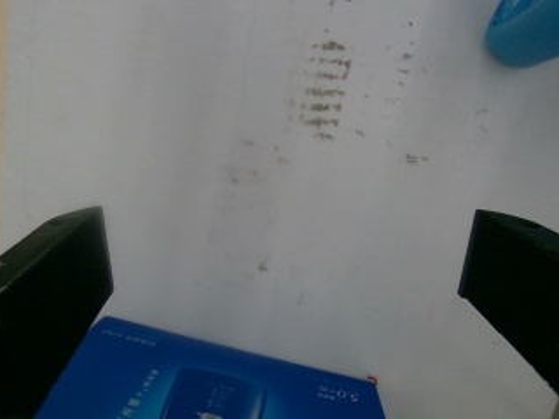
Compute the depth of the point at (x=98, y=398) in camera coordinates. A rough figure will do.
24 cm
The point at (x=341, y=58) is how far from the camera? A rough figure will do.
29 cm
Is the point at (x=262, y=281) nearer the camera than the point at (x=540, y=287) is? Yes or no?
No
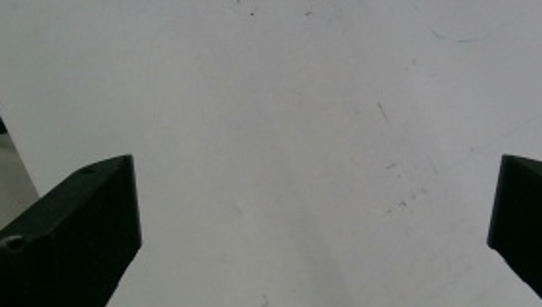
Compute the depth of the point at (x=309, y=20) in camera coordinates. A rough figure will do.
30 cm
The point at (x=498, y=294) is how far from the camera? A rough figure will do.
29 cm
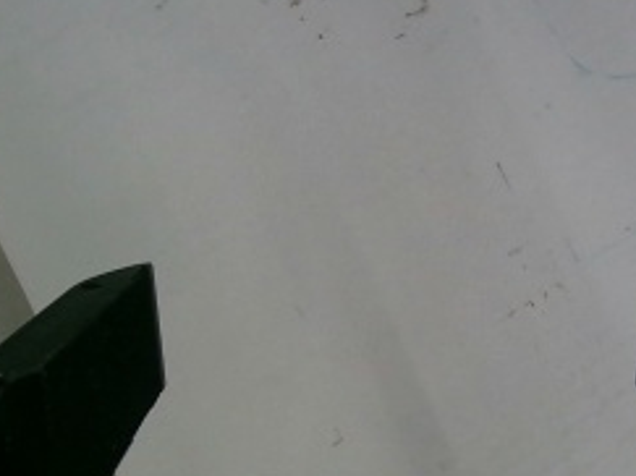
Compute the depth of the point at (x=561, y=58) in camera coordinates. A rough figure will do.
30 cm
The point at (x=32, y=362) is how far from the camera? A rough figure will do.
7 cm
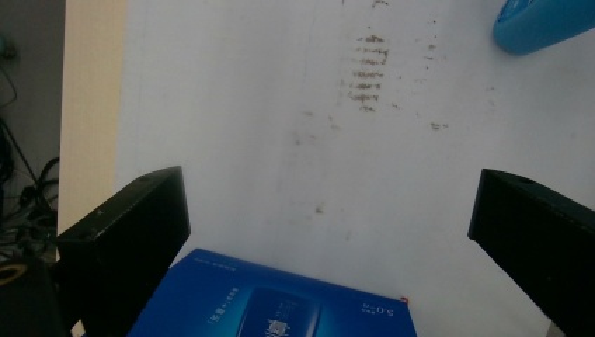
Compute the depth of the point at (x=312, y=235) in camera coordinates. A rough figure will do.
33 cm
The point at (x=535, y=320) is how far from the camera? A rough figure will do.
31 cm
